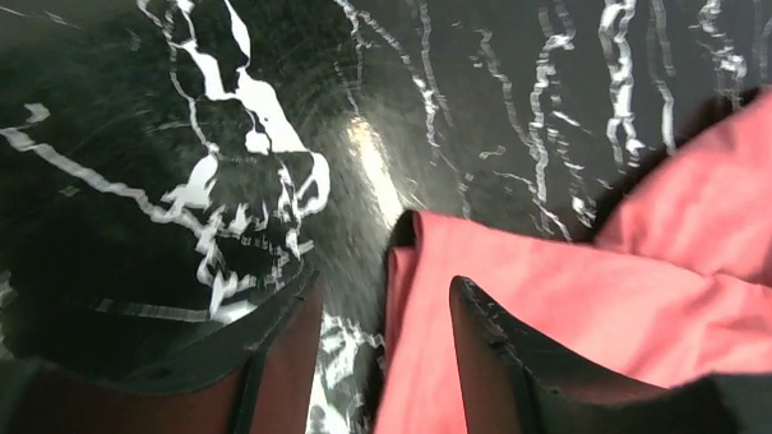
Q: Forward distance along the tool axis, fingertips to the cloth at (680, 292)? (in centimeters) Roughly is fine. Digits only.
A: 7
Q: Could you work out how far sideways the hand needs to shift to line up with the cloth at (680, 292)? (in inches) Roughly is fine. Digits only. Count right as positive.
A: 6
